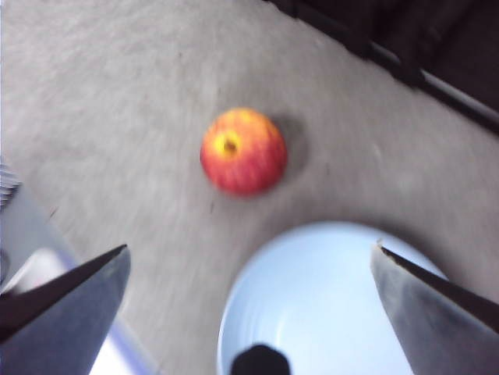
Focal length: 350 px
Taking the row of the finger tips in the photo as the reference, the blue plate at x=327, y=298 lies below it.
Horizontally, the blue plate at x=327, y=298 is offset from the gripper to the right.
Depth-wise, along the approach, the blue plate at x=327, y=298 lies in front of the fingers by 0.133 metres.
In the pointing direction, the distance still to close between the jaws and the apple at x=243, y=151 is 0.161 metres.
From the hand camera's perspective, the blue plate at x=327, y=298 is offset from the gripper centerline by 0.127 metres down.
